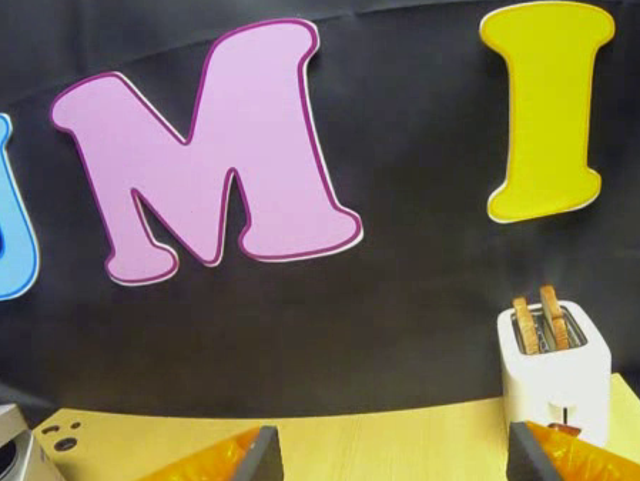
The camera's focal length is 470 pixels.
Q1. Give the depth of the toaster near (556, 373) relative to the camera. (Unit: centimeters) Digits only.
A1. 41.2

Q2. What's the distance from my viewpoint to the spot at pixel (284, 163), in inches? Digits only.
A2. 19.4

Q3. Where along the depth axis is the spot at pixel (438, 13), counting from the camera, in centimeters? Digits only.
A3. 42.4

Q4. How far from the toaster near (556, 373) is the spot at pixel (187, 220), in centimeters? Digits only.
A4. 45.9

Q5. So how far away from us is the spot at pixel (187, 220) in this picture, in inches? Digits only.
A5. 20.9

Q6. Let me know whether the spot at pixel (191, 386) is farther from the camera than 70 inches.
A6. no

